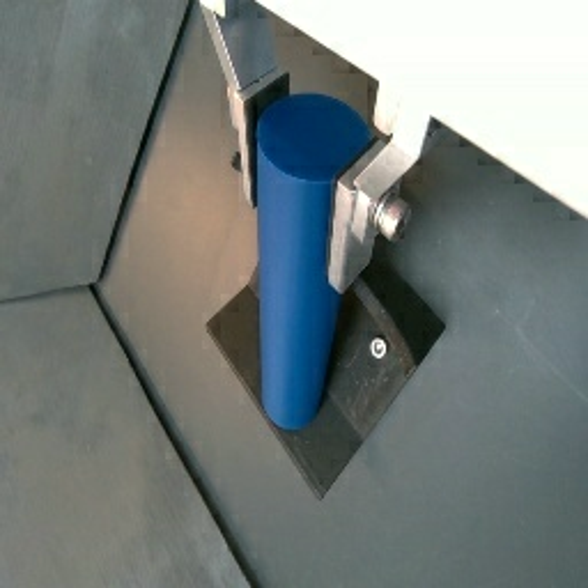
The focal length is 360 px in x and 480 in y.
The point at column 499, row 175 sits 0.19 meters from the camera.
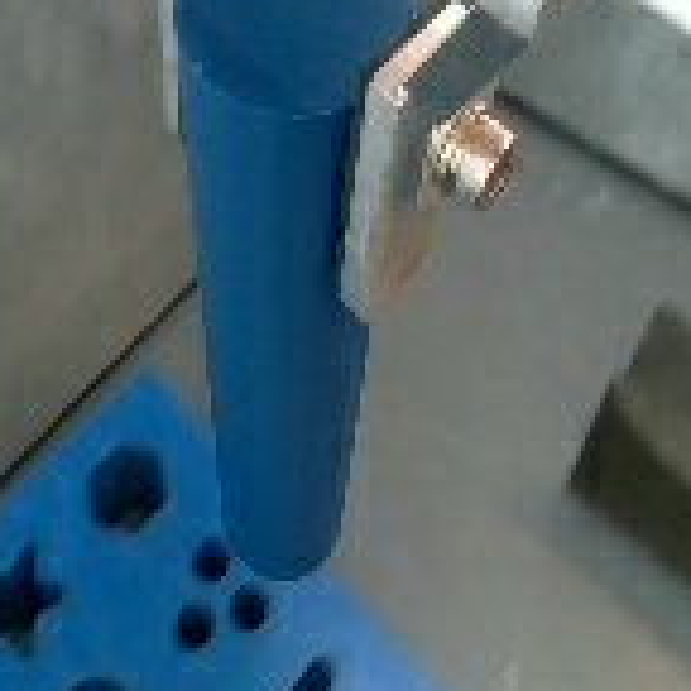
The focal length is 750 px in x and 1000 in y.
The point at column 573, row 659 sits 0.41 meters from the camera.
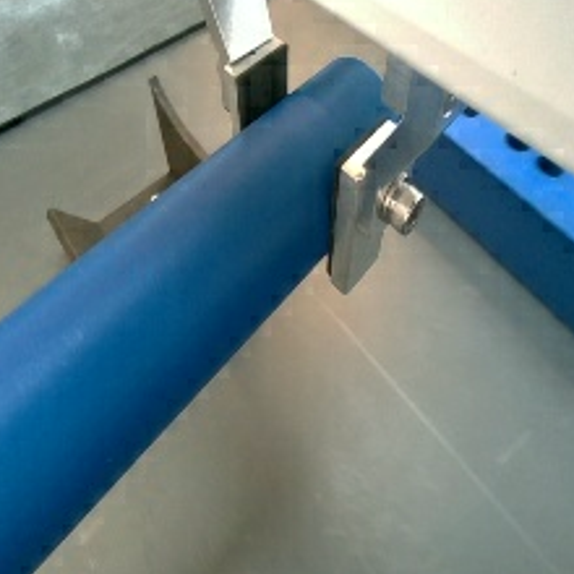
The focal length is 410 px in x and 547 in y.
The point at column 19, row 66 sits 0.40 meters from the camera.
